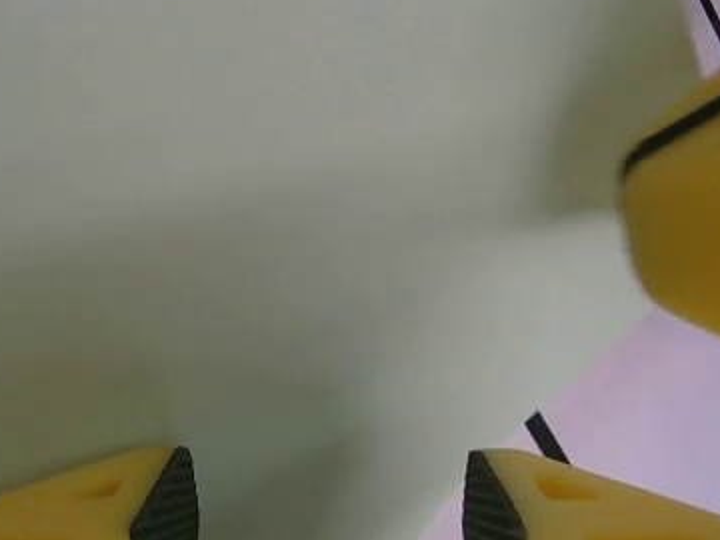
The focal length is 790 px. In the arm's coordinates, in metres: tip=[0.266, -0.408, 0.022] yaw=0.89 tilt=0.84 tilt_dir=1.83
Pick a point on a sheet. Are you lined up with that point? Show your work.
Sheet: at (183, 73)
Where the gripper would land, going straight down: (270, 469)
Gap right in the picture: about -0.015 m
Gap up in the picture: about 0.052 m
Picture right, in the arm's axes = (cos(yaw), sin(yaw)) = (cos(0.89), sin(0.89)) = (0.629, 0.777)
Picture up, in the arm's axes = (-sin(yaw), cos(yaw)) = (-0.777, 0.629)
Move = gap right * picture right + gap up * picture up = -0.015 * (0.629, 0.777) + 0.052 * (-0.777, 0.629) = (-0.050, 0.021) m
New position = tip + move = (0.266, -0.408) + (-0.050, 0.021) = (0.216, -0.387) m
Distance to move = sqrt((-0.050)^2 + 0.021^2) = 0.054 m
Lined up (within 0.02 m)? 0.054 >= 0.02, so no
